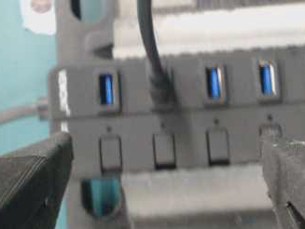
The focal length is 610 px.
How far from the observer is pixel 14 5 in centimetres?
29.9

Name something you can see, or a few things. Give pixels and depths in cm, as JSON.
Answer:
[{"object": "fixed hub", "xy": [260, 112], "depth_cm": 23.2}, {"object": "USB", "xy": [160, 87], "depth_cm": 21.5}]

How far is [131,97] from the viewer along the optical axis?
0.23 metres

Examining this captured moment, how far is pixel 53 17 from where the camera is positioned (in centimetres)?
29.7

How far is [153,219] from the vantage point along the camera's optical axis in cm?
22.9

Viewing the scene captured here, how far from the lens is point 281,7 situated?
0.789 feet

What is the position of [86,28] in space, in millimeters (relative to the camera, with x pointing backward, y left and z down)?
(-285, 31, -40)

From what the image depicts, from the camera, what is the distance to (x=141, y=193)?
228mm

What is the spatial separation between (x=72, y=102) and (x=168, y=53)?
0.04 m

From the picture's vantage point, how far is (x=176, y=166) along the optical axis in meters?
0.23

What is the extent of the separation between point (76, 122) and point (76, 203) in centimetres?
5.6

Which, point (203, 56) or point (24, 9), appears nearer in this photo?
point (203, 56)

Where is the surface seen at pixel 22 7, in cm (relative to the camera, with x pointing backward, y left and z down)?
(-29.9, 6.3, -5.2)

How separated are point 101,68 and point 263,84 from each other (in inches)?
2.48

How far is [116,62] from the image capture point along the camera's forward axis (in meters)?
0.24

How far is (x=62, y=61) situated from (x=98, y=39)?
0.064 feet

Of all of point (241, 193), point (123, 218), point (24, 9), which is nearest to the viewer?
point (241, 193)
